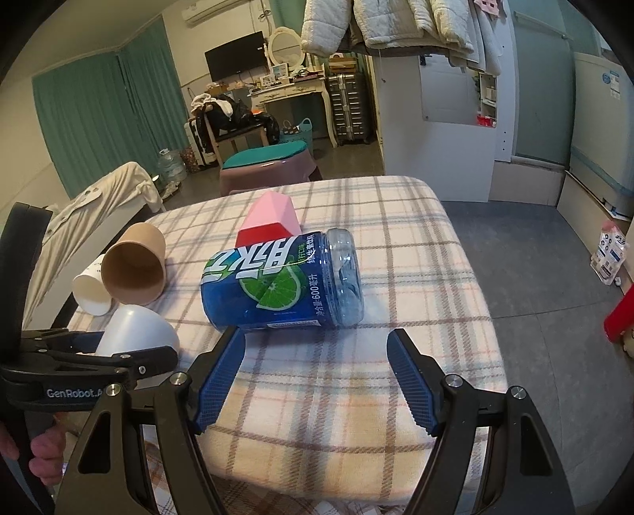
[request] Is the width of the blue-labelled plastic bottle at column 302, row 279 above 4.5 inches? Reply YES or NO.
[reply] NO.
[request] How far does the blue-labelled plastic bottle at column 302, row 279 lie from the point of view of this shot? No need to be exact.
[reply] The blue-labelled plastic bottle at column 302, row 279 sits about 6 inches away.
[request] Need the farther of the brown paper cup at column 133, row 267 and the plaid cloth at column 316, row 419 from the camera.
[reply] The brown paper cup, by depth.
